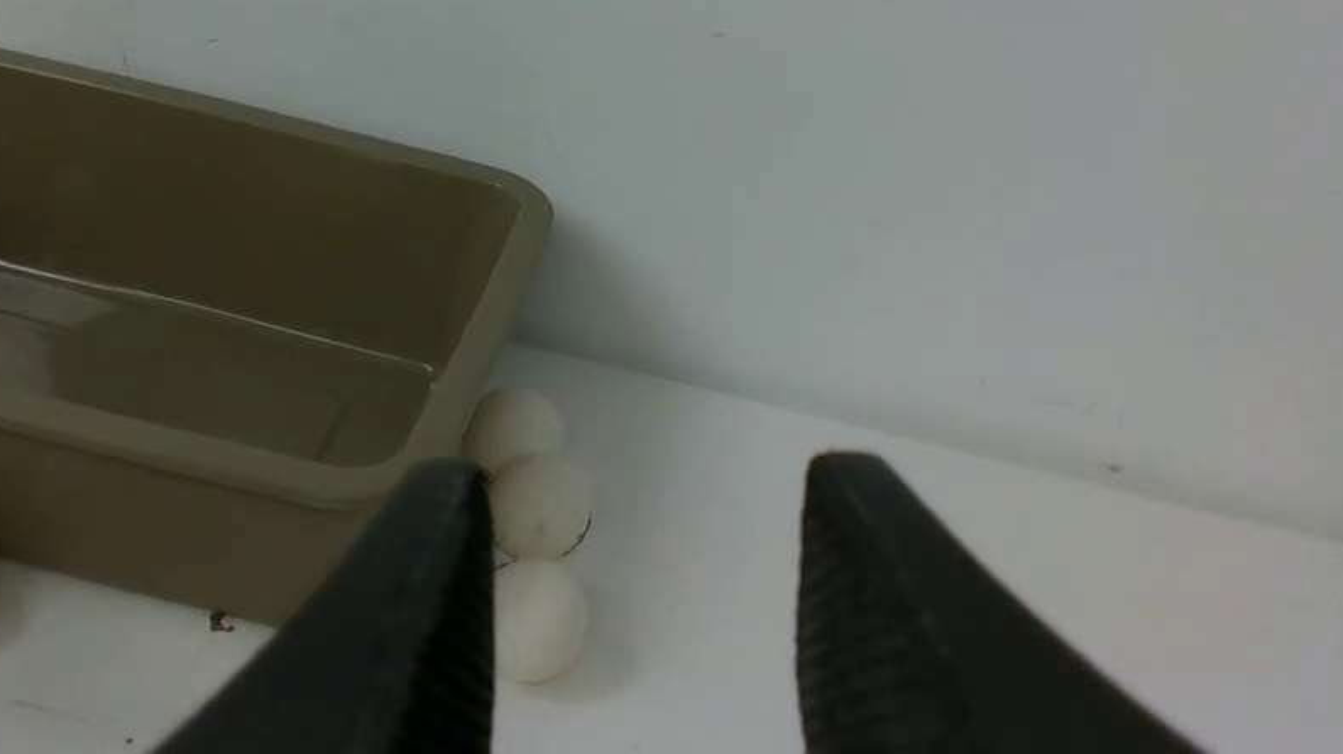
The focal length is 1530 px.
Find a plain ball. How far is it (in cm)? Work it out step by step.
Location: (543, 612)
Opposite edges: (541, 562), (541, 682)
Apparent span = 682 - 562 = 120 px
Actual span ~ 3.9 cm
Distance from the camera = focal length * actual span / apparent span = 1530 * 3.9 / 120 = 49.7 cm
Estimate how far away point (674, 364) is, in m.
0.711
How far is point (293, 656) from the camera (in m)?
0.087
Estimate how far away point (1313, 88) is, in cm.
59.9
